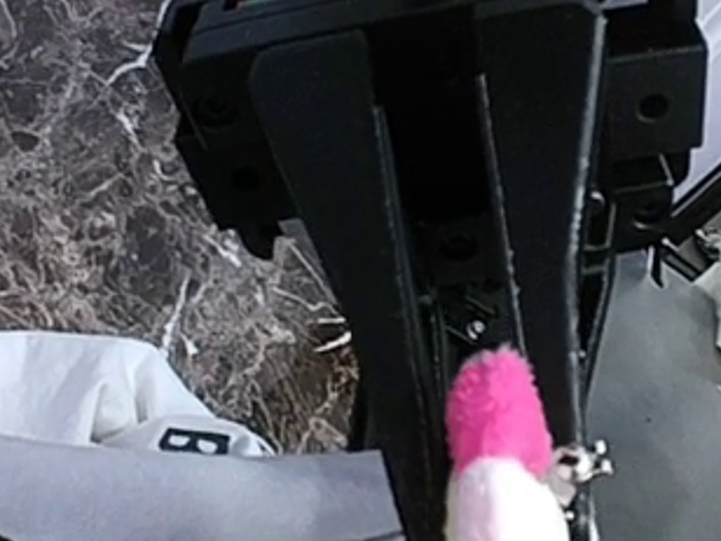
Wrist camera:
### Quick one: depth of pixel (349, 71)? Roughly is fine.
around 12 cm

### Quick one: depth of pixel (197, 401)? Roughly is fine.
around 37 cm

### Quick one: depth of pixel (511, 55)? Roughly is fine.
around 11 cm

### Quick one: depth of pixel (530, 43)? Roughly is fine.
around 11 cm

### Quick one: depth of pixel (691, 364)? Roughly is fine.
around 76 cm

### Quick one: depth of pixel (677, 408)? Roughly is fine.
around 69 cm

